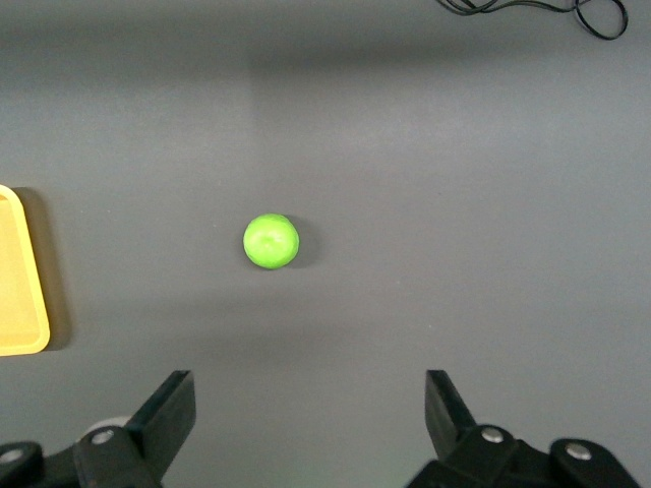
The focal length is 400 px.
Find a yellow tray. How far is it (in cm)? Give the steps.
Position in the image: (23, 315)
Edge pixels: (24, 216), (24, 353)
Size in pixels = 353 - 216 = 137 px
Real size ≈ 21.9 cm
Distance = focal length × real size / size in pixels = 400 × 21.9 / 137 = 63.9 cm
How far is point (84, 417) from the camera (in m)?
0.660
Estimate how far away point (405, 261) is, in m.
0.598
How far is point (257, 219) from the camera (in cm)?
55.3
